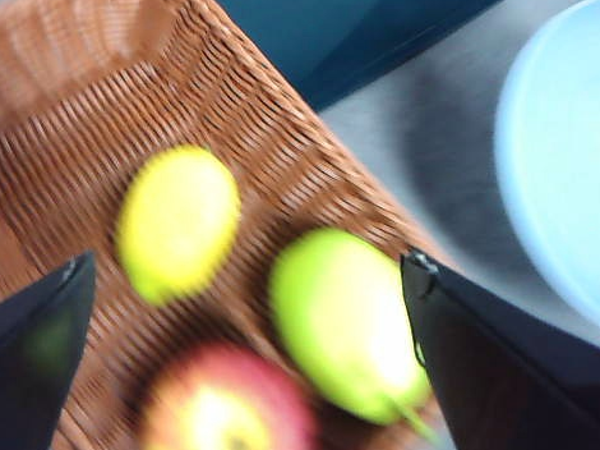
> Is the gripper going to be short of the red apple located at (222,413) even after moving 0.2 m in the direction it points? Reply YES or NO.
NO
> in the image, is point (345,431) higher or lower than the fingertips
lower
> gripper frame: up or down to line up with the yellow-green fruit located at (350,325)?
down
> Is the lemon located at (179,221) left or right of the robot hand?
left
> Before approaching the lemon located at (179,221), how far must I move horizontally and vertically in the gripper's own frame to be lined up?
left: 0.035 m, down: 0.060 m
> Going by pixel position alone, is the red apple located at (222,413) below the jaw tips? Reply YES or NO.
YES
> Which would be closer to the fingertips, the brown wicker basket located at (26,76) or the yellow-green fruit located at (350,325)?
the yellow-green fruit
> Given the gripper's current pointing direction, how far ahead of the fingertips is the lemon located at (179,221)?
0.140 m
